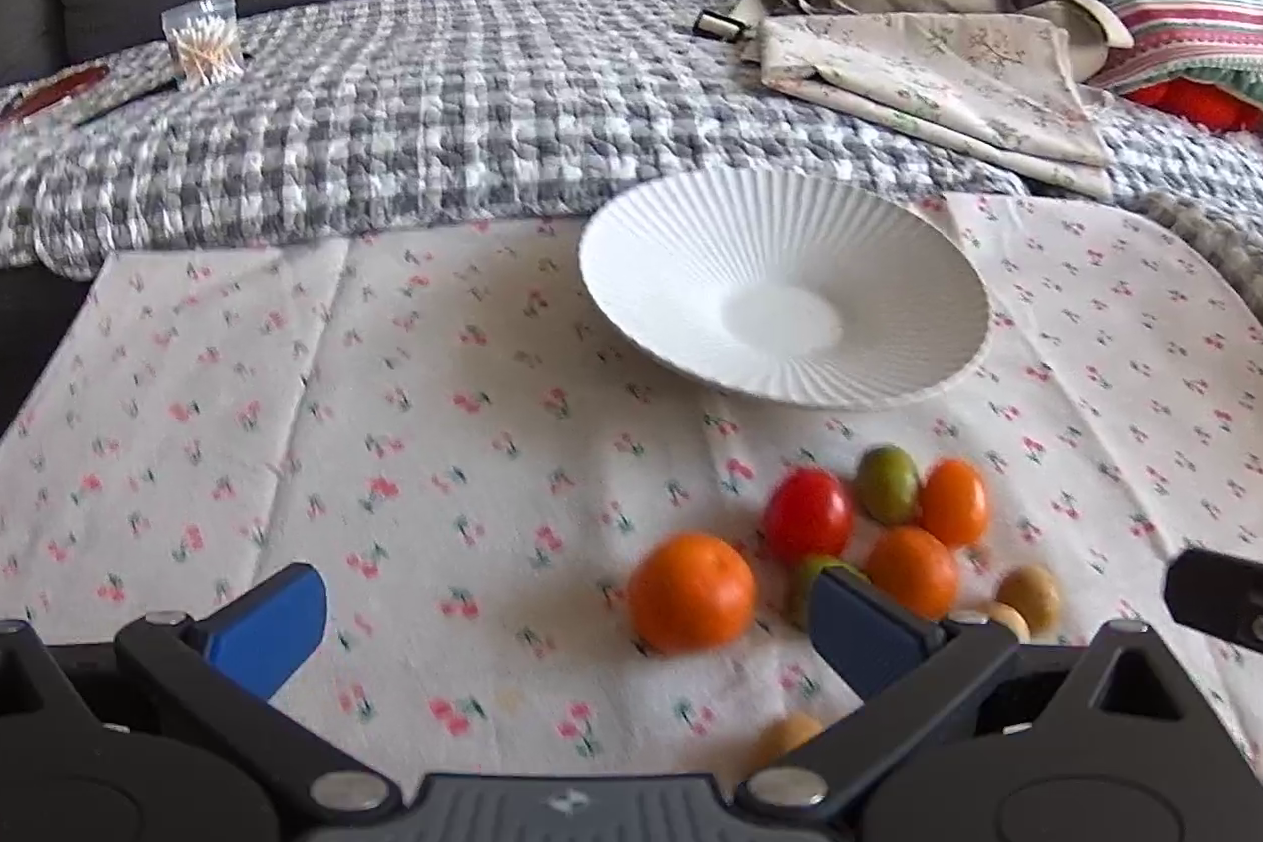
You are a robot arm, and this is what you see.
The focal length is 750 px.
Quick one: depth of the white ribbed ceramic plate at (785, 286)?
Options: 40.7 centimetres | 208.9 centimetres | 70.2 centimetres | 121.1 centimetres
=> 40.7 centimetres
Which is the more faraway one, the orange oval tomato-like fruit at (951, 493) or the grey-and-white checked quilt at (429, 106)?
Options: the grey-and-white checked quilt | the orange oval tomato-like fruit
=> the grey-and-white checked quilt
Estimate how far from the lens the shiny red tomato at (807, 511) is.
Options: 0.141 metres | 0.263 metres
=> 0.263 metres
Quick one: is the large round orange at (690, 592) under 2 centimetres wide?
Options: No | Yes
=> No
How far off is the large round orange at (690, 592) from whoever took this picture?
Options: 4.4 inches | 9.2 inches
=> 9.2 inches
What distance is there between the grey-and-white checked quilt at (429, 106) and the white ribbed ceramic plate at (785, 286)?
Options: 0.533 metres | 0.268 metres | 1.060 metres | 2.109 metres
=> 0.268 metres
